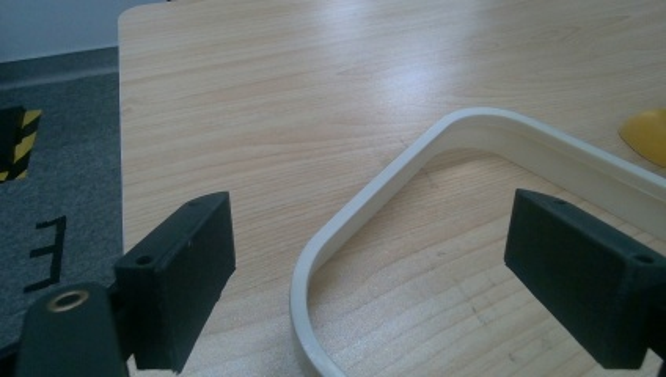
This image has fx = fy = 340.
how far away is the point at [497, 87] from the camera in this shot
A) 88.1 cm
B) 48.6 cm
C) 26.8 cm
C) 26.8 cm
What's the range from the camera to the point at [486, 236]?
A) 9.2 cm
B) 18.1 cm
B) 18.1 cm
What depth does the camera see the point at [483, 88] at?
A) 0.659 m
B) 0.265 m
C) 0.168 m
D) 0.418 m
B) 0.265 m
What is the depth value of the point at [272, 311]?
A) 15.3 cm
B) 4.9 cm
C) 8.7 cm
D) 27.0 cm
A) 15.3 cm
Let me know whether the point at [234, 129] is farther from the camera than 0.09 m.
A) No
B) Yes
B) Yes
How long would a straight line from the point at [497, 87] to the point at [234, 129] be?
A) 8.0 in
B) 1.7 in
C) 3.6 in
A) 8.0 in
